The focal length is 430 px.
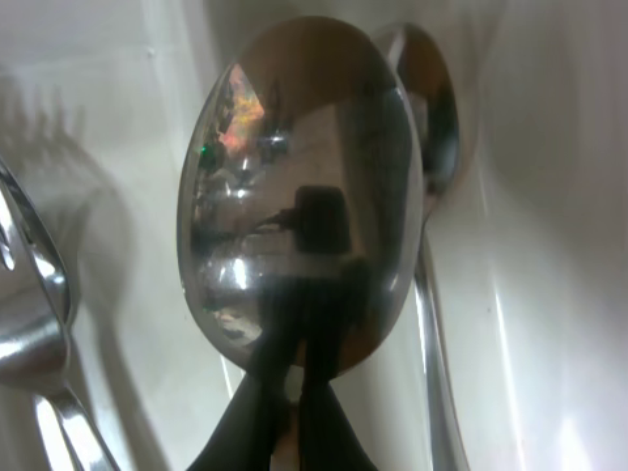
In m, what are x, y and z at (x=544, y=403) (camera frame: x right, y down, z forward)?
(0.090, 0.066, 0.173)

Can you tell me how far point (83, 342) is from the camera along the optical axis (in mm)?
138

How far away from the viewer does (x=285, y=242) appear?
86 mm

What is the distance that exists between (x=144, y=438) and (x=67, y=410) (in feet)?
0.092

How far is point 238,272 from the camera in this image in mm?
86

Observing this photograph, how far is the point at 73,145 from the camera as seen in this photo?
0.133 metres

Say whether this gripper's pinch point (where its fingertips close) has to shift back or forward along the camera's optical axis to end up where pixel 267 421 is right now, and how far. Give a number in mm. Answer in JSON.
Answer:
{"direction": "back", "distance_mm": 26}

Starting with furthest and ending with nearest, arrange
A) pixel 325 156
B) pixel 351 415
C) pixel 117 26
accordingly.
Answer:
pixel 351 415 → pixel 117 26 → pixel 325 156

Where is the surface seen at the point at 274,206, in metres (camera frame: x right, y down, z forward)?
(-0.008, -0.006, 0.086)

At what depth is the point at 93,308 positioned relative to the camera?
0.453 feet

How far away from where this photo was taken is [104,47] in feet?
0.433

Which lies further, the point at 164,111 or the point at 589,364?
the point at 589,364

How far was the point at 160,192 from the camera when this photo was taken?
0.140m

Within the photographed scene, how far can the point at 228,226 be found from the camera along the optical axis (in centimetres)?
8.7

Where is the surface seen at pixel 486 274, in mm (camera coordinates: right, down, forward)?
(64, 15, 165)

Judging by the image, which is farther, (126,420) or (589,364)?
(589,364)

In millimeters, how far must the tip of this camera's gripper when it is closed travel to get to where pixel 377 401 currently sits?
77

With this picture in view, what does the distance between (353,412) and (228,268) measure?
9.8cm

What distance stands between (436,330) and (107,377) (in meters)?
0.119

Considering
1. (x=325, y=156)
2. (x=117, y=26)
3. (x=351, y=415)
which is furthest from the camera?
(x=351, y=415)

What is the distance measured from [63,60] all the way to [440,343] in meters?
0.164

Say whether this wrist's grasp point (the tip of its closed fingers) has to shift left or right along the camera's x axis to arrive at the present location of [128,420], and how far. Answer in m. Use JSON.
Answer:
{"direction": "left", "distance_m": 0.057}

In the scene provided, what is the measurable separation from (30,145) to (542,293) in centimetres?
19.0

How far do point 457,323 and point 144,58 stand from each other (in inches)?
5.75

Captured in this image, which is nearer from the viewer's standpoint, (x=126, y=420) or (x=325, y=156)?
(x=325, y=156)

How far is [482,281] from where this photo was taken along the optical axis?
16.5 cm

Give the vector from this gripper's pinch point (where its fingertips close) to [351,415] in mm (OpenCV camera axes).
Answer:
(21, 32, 63)
